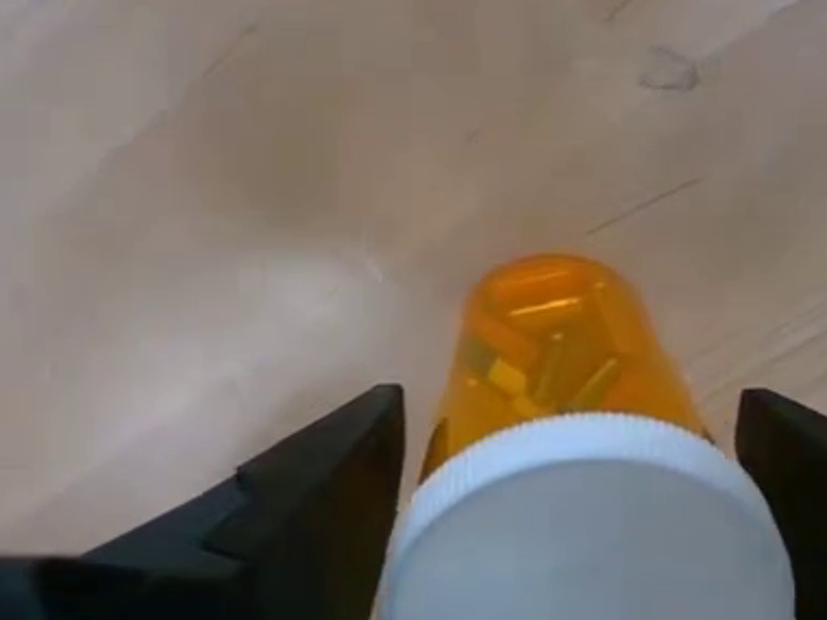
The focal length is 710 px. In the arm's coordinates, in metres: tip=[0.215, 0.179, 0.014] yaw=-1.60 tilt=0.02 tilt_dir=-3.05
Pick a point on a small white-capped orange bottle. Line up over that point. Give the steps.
Small white-capped orange bottle: pixel (569, 470)
Going straight down, the gripper lands at: (585, 422)
Offset right in the picture ≈ -0.005 m
Offset up in the picture ≈ 0.016 m (as if seen from straight overhead; perspective puts the point's pixel below the landing spot)
Picture right, in the arm's axes = (cos(yaw), sin(yaw)) = (cos(-1.60), sin(-1.60)) = (-0.029, -1.000)
Picture up, in the arm's axes = (-sin(yaw), cos(yaw)) = (1.000, -0.029)
Move = offset right · picture right + offset up · picture up = -0.005 · (-0.029, -1.000) + 0.016 · (1.000, -0.029) = (0.016, 0.005) m
New position = tip + move = (0.215, 0.179) + (0.016, 0.005) = (0.231, 0.184) m
Distance to move = √(0.016² + 0.005²) = 0.017 m
Lined up before moving (within 0.02 m)? 0.017 < 0.02, so yes
